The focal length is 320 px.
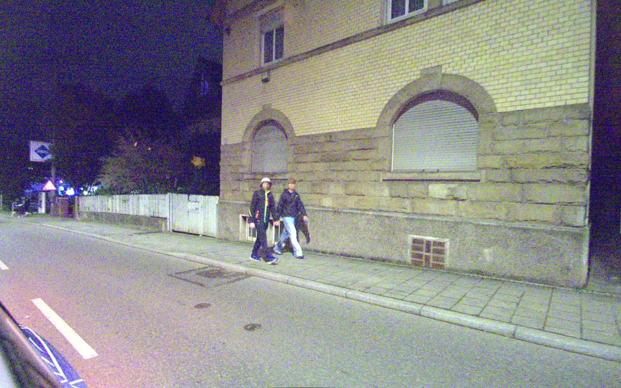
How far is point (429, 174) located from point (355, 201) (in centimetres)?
171

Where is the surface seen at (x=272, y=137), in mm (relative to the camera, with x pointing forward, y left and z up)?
(9324, 972, 1542)

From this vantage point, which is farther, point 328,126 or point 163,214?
point 163,214

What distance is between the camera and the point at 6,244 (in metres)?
11.1

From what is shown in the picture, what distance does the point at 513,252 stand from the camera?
515 centimetres

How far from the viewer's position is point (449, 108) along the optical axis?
6148 mm

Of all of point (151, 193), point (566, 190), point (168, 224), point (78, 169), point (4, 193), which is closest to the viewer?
point (566, 190)

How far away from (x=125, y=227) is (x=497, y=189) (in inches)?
621

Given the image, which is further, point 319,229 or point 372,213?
point 319,229

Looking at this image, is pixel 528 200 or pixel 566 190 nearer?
pixel 566 190

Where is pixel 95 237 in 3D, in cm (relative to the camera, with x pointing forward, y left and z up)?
(1228, 801, -164)

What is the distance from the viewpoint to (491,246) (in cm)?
535

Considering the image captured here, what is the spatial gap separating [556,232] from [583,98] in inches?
76.5

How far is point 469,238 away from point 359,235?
2203 mm

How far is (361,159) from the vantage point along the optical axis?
7092mm

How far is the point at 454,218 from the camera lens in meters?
5.76

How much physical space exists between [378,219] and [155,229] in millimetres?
10407

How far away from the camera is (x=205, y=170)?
2693 centimetres

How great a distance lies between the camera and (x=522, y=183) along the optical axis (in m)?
5.14

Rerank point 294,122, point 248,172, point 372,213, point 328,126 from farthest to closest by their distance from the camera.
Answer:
point 248,172, point 294,122, point 328,126, point 372,213

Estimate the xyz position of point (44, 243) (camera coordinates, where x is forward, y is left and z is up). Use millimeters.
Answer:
(11023, 8936, -1696)

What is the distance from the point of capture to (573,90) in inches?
188

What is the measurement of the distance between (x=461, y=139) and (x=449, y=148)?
253 mm
